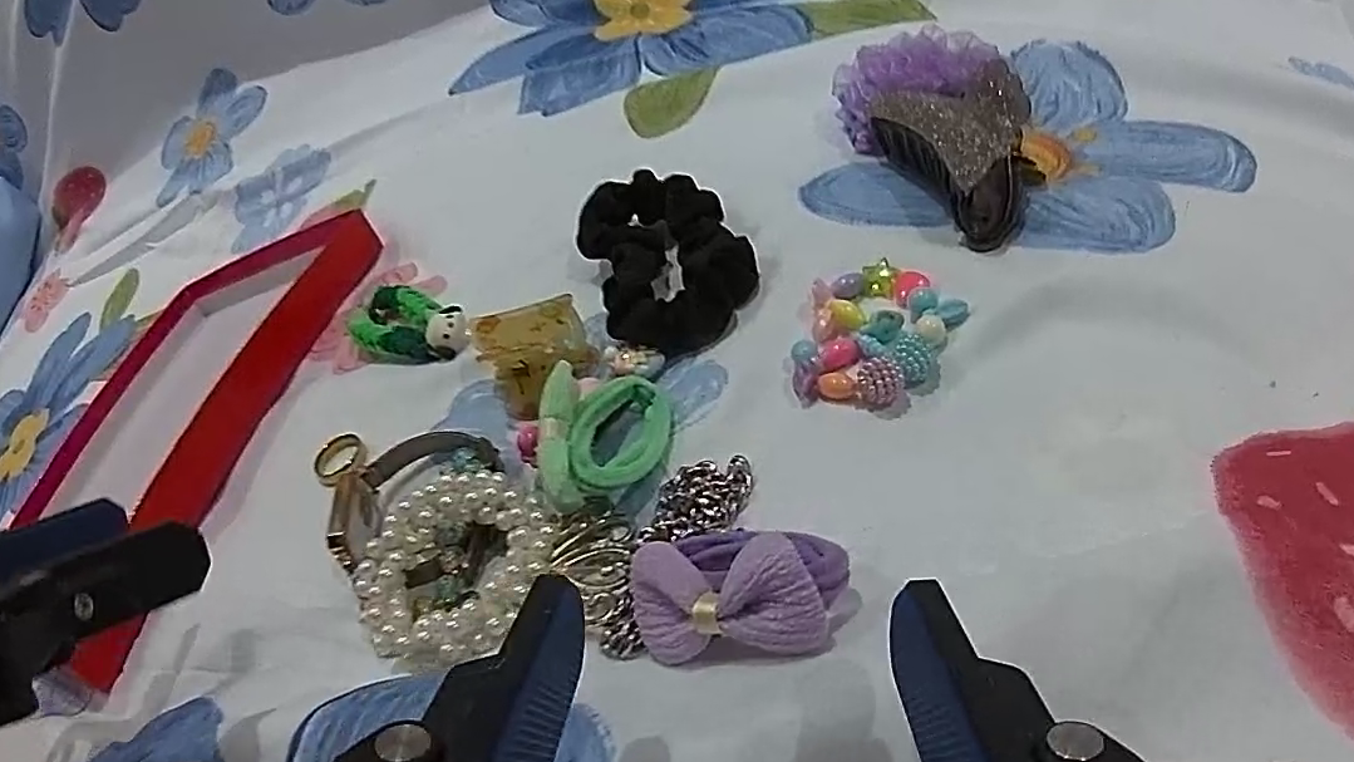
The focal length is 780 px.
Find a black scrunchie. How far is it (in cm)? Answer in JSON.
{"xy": [628, 226], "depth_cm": 29.4}
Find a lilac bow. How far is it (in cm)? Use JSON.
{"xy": [767, 600], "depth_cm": 15.7}
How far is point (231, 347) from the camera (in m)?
0.398
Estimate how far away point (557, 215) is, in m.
0.349
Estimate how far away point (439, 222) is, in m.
0.390
